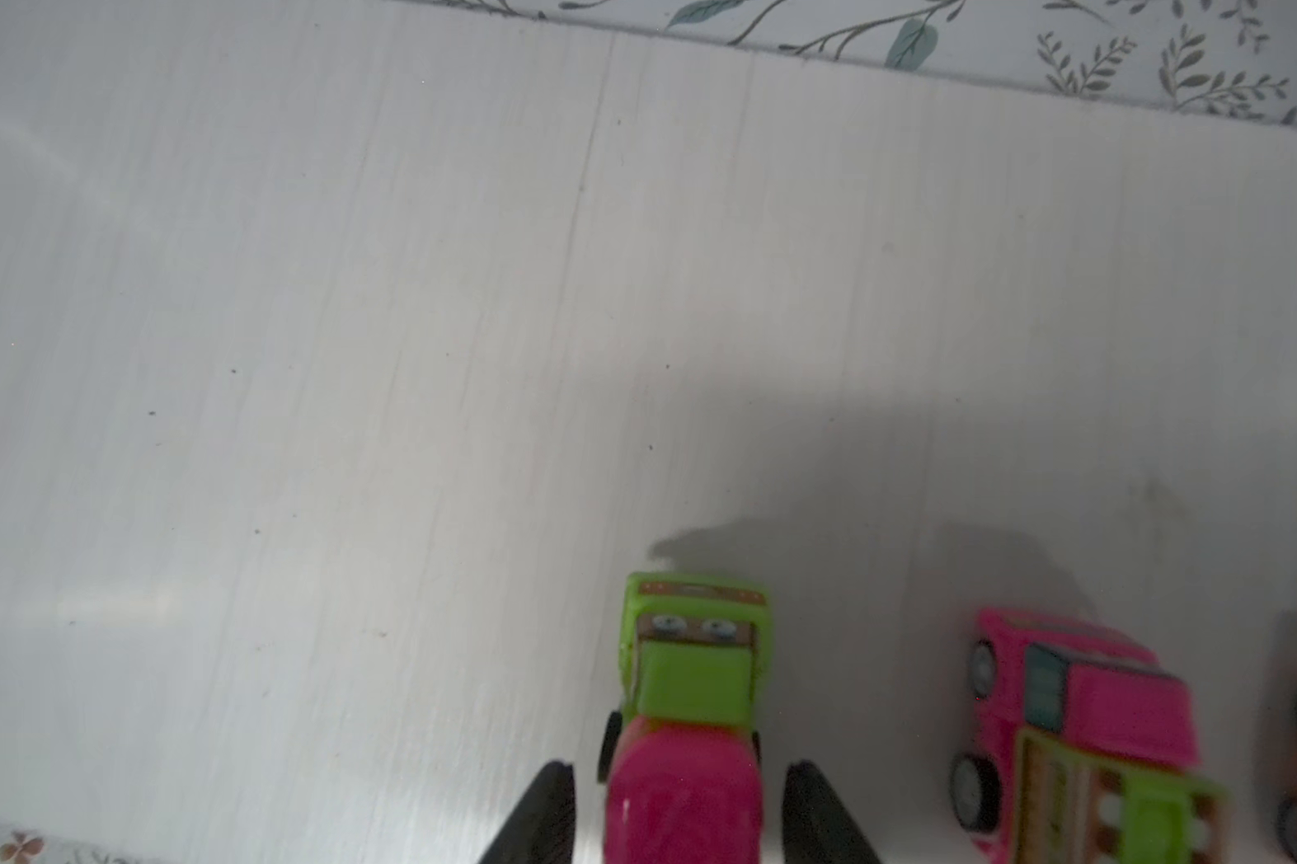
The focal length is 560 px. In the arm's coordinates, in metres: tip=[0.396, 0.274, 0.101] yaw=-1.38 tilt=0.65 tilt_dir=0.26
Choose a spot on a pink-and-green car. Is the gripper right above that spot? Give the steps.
Pink-and-green car: pixel (1064, 676)
Spot straight below the gripper: (675, 793)
Error right in the picture ≈ 0.065 m
Error up in the picture ≈ 0.019 m
Picture right, in the arm's axes = (cos(yaw), sin(yaw)) = (cos(-1.38), sin(-1.38)) = (0.190, -0.982)
Picture up, in the arm's axes = (-sin(yaw), cos(yaw)) = (0.982, 0.190)
Move = error right * picture right + error up * picture up = 0.065 * (0.190, -0.982) + 0.019 * (0.982, 0.190) = (0.031, -0.060) m
Target = tip + move = (0.396, 0.274) + (0.031, -0.060) = (0.427, 0.214) m
Distance to move = sqrt(0.031^2 + (-0.060)^2) = 0.068 m
Lined up (within 0.02 m)? 0.068 >= 0.02, so no
